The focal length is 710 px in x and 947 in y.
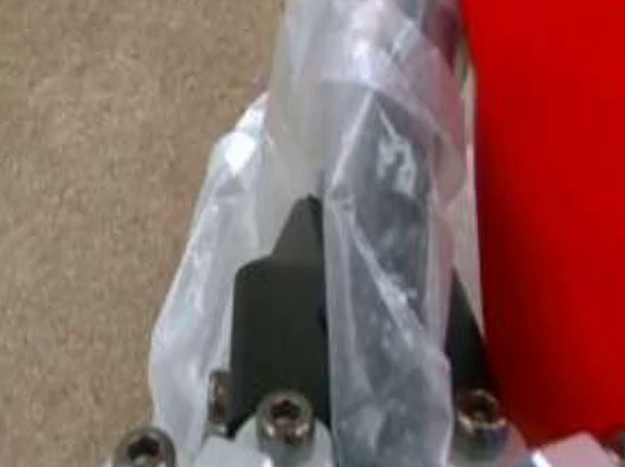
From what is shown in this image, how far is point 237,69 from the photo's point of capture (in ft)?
1.378

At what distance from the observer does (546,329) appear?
127 mm

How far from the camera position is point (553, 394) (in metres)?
0.131

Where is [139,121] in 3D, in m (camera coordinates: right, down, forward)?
(-0.098, -0.047, 0.396)

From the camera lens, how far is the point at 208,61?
41.8 cm

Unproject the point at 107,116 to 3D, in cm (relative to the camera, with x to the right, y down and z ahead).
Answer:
(-11.6, -5.0, 39.3)

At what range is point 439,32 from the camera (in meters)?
0.124

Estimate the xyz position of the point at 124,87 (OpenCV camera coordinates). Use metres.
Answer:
(-0.108, -0.063, 0.401)

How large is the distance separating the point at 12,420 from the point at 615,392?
29.0 centimetres

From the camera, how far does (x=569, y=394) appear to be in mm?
128

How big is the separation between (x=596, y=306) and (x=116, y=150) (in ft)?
1.027

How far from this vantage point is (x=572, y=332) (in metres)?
0.124

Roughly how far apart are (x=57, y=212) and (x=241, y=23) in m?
0.142

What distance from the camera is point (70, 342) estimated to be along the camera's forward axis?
1.144 feet

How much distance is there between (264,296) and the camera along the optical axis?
0.120 metres

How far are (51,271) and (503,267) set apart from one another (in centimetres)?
28.5
